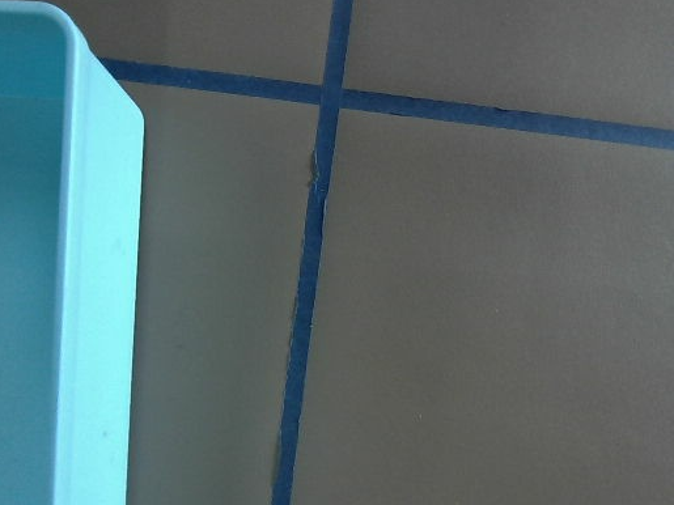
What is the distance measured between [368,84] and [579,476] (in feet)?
0.779

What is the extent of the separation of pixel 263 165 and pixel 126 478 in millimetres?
180

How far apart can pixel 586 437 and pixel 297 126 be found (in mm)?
226

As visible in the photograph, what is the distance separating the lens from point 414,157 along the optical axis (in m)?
0.319

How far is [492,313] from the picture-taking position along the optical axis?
1.045 feet

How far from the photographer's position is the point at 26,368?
0.317m

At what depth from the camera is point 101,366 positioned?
26.4 centimetres

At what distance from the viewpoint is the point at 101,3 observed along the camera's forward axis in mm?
320

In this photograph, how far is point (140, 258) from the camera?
32.0 centimetres

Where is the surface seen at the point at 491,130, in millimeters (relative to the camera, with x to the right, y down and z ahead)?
(81, -64, 318)

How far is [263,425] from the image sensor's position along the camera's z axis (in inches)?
12.59

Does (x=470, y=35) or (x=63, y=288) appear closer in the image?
(x=63, y=288)

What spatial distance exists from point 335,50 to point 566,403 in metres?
0.223

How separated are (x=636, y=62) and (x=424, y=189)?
12.9 cm

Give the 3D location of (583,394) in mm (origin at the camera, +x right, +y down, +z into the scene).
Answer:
(131, 76, 318)

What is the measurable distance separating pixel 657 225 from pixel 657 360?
0.072m

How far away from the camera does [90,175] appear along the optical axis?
0.780ft

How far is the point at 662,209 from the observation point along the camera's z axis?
0.317 metres

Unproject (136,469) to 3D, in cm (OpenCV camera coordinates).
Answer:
(-10.6, 11.5, 32.0)

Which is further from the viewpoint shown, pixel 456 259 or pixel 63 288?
pixel 456 259
